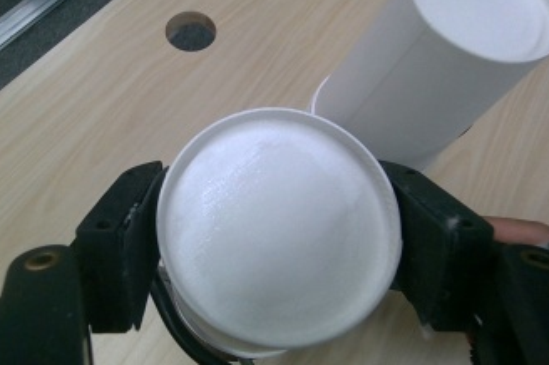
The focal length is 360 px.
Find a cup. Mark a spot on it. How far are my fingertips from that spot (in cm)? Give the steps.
Where the fingertips would meet: at (266, 184), depth ≈ 11.2 cm
Cup: at (472, 20), depth ≈ 11.8 cm
Ahead = object depth − fingertip depth = 11.8 − 11.2 = 0.6 cm
Right of the fingertips ≈ 6.8 cm
Down from the fingertips ≈ -5.3 cm
Distance = √(ahead² + right² + down²) = √(0.6² + 6.8² + (-5.3)²) = 8.6 cm
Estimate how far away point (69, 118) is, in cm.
31.1
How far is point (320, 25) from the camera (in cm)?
36.6
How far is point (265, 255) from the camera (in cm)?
8.0
